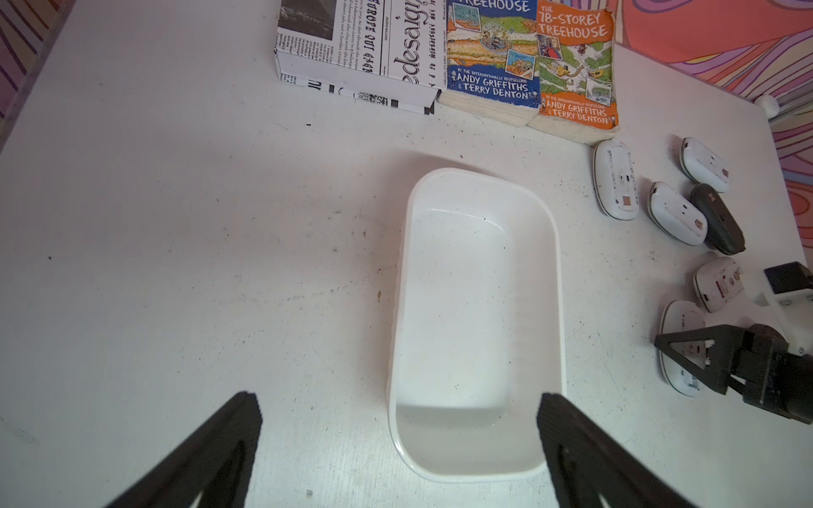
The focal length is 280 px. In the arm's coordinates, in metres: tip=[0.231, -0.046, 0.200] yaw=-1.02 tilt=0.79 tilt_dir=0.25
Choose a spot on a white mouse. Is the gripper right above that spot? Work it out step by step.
White mouse: pixel (614, 178)
Spot straight below the gripper: (352, 362)
Gap right in the image ≈ 0.343 m
Gap up in the image ≈ 0.216 m
Image right, in the arm's axes = (cos(yaw), sin(yaw)) = (cos(-1.02), sin(-1.02)) = (0.523, -0.852)
Image up, in the arm's axes = (-sin(yaw), cos(yaw)) = (0.852, 0.523)
Move = gap right × image right + gap up × image up = 0.343 × (0.523, -0.852) + 0.216 × (0.852, 0.523) = (0.363, -0.179) m
New position = tip + move = (0.231, -0.046) + (0.363, -0.179) = (0.594, -0.225) m
Distance to move = √(0.363² + (-0.179)²) = 0.405 m
Lined up (within 0.02 m)? 0.405 ≥ 0.02, so no
